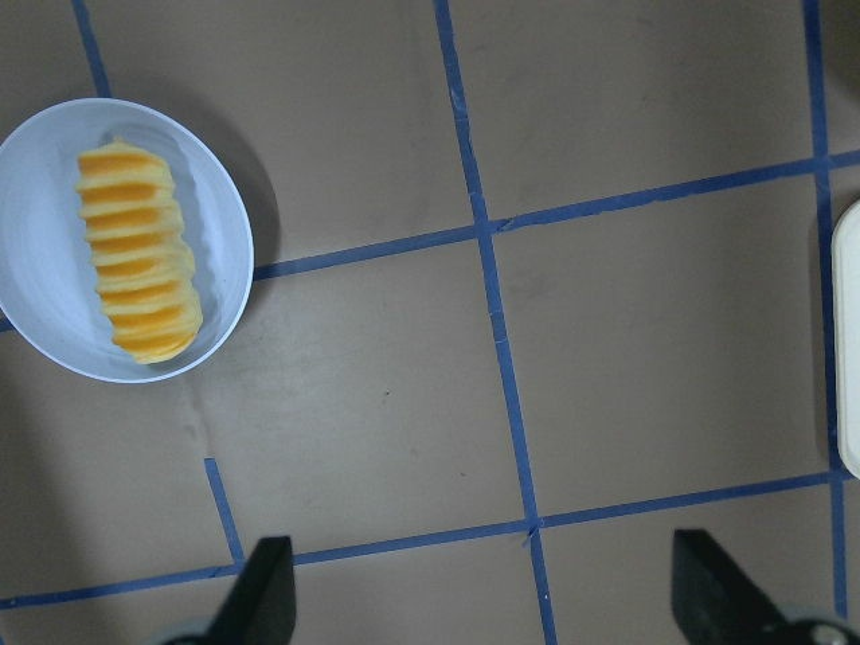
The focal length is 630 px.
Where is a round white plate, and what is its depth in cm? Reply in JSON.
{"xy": [49, 298], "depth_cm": 47.2}
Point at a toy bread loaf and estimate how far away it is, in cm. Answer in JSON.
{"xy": [141, 255], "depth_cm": 42.5}
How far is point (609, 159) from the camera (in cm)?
43.8
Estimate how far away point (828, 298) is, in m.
0.456
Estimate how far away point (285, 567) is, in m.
0.138
